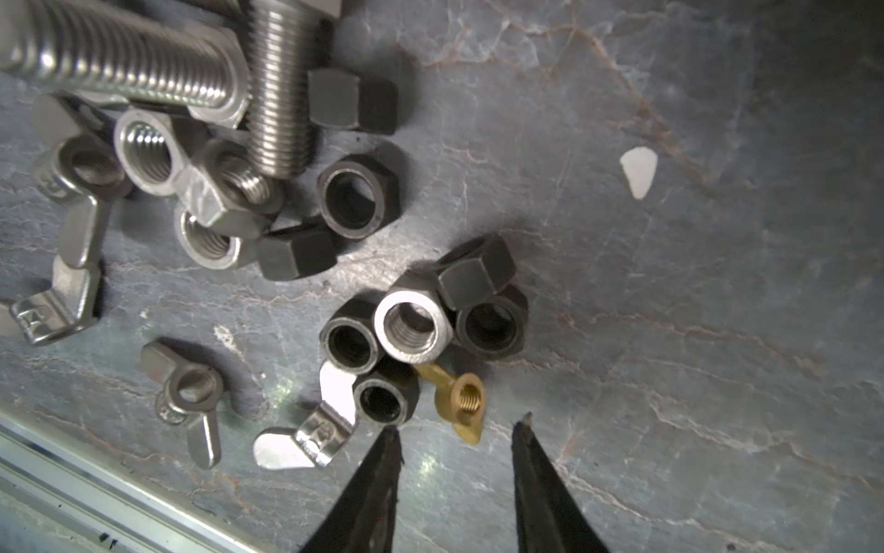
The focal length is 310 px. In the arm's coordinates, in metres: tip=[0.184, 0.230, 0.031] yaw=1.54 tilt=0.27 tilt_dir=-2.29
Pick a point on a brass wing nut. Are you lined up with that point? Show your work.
Brass wing nut: at (465, 400)
Going straight down, the gripper lands at: (454, 427)
Gap right in the image: about 0.003 m
Gap up in the image: about 0.006 m
Image right, in the arm's axes = (cos(yaw), sin(yaw)) = (cos(1.54), sin(1.54)) = (0.031, 1.000)
Image up, in the arm's axes = (-sin(yaw), cos(yaw)) = (-1.000, 0.031)
Move = gap right * image right + gap up * image up = 0.003 * (0.031, 1.000) + 0.006 * (-1.000, 0.031) = (-0.006, 0.003) m
New position = tip + move = (0.184, 0.230) + (-0.006, 0.003) = (0.178, 0.233) m
Distance to move = sqrt((-0.006)^2 + 0.003^2) = 0.007 m
Lined up (within 0.02 m)? 0.007 < 0.02, so yes
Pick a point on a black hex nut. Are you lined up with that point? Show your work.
Black hex nut: at (385, 397)
Going straight down, the gripper lands at: (454, 427)
Gap right in the image: about -0.027 m
Gap up in the image: about -0.001 m
Image right, in the arm's axes = (cos(yaw), sin(yaw)) = (cos(1.54), sin(1.54)) = (0.031, 1.000)
Image up, in the arm's axes = (-sin(yaw), cos(yaw)) = (-1.000, 0.031)
Move = gap right * image right + gap up * image up = -0.027 * (0.031, 1.000) + (-0.001) * (-1.000, 0.031) = (0.000, -0.027) m
New position = tip + move = (0.184, 0.230) + (0.000, -0.027) = (0.184, 0.203) m
Distance to move = sqrt(0.000^2 + (-0.027)^2) = 0.027 m
Lined up (within 0.02 m)? 0.027 >= 0.02, so no
